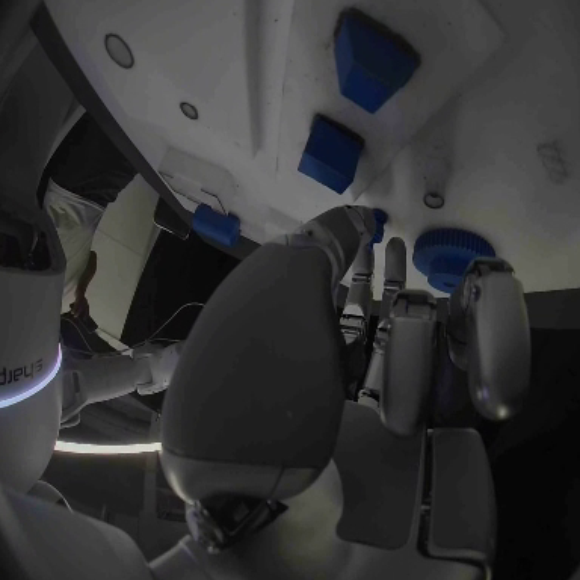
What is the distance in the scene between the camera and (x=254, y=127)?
9.8cm

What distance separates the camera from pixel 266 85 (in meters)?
0.076

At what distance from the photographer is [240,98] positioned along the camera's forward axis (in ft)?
0.259

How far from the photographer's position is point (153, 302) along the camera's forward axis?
69.05 inches

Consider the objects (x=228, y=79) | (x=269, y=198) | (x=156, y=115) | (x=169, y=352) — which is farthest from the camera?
(x=169, y=352)

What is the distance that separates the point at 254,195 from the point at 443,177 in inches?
6.40

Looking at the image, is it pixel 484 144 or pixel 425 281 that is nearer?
pixel 484 144

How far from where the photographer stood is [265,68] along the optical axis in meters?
0.068

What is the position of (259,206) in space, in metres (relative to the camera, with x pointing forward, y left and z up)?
(0.210, 0.033, 0.070)

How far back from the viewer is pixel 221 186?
16.8 centimetres

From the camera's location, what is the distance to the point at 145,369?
1.569 ft

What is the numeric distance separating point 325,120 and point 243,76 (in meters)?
0.038

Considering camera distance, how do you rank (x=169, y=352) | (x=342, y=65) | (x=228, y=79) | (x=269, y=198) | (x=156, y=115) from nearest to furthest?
1. (x=342, y=65)
2. (x=228, y=79)
3. (x=156, y=115)
4. (x=269, y=198)
5. (x=169, y=352)

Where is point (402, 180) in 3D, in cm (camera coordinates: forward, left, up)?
(9.2, -5.8, 4.6)

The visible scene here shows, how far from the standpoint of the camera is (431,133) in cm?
6.0

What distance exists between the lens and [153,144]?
16.6cm

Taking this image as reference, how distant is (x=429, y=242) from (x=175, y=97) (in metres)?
0.170

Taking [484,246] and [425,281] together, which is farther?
[425,281]

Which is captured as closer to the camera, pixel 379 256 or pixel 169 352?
pixel 379 256

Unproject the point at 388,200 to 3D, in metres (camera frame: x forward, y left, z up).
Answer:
(0.111, -0.059, 0.044)

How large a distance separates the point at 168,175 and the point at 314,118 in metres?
0.158

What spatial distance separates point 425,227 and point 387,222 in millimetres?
28

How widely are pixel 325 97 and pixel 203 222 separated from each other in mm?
238
